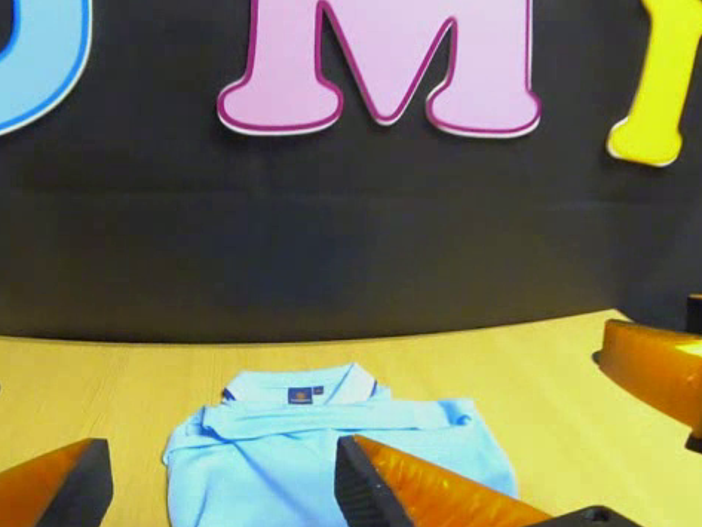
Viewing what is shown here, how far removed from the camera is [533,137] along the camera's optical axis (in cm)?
50.1

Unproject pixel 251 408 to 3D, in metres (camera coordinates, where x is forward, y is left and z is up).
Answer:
(0.468, 0.096, -0.174)

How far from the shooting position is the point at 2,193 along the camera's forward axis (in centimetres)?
37.1

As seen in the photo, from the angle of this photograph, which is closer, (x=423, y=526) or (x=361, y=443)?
(x=423, y=526)

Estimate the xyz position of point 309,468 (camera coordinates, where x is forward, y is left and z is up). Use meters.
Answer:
(0.398, 0.027, -0.212)

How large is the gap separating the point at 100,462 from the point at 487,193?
1.618 ft

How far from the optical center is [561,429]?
1.562 ft

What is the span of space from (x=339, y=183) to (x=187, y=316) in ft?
0.821

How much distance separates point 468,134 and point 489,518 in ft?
1.453

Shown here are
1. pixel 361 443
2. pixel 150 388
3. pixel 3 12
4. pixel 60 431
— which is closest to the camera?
pixel 361 443

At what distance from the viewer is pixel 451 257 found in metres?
0.566

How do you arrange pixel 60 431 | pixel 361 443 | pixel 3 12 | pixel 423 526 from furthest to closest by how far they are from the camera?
pixel 60 431 > pixel 3 12 > pixel 361 443 > pixel 423 526

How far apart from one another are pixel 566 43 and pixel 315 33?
30.2cm

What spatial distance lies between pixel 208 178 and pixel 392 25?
9.60 inches

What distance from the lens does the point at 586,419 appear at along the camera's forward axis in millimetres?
491

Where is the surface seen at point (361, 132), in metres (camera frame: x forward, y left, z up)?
(0.445, -0.014, 0.141)

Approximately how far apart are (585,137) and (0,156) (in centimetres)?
65.4

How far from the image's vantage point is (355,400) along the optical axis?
499 millimetres

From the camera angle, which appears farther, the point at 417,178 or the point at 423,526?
the point at 417,178

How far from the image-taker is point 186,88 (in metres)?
0.373

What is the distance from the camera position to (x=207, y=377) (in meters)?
0.527

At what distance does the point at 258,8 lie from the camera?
34.9cm

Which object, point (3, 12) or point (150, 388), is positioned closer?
point (3, 12)
